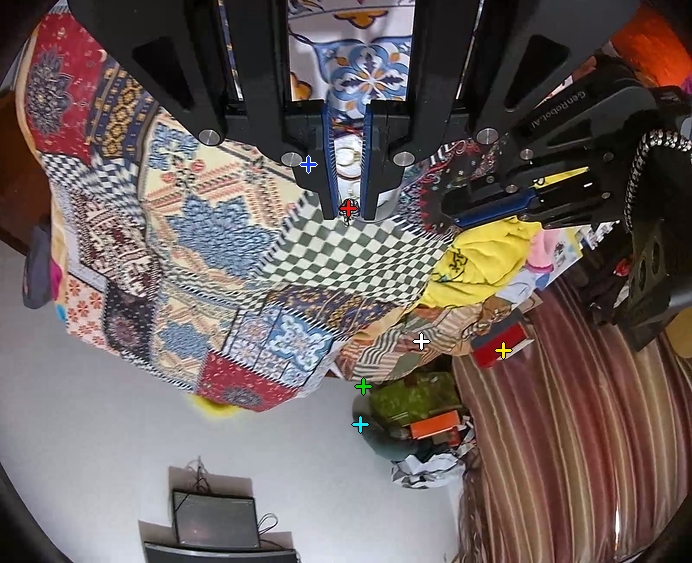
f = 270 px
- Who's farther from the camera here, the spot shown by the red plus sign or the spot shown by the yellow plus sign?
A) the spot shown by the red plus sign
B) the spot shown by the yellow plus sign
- B
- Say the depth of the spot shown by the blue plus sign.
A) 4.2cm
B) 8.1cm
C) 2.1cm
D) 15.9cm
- B
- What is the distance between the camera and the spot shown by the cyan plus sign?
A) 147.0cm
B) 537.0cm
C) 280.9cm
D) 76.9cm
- A
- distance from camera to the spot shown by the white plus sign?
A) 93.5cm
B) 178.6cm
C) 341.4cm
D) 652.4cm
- A
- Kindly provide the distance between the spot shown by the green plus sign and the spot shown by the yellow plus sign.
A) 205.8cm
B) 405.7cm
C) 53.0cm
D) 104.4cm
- D
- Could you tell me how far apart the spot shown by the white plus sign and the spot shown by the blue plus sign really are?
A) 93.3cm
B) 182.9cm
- A
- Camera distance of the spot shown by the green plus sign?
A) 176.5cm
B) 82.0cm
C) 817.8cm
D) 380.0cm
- A
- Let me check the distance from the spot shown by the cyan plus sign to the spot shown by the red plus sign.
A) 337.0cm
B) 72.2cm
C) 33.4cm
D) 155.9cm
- D
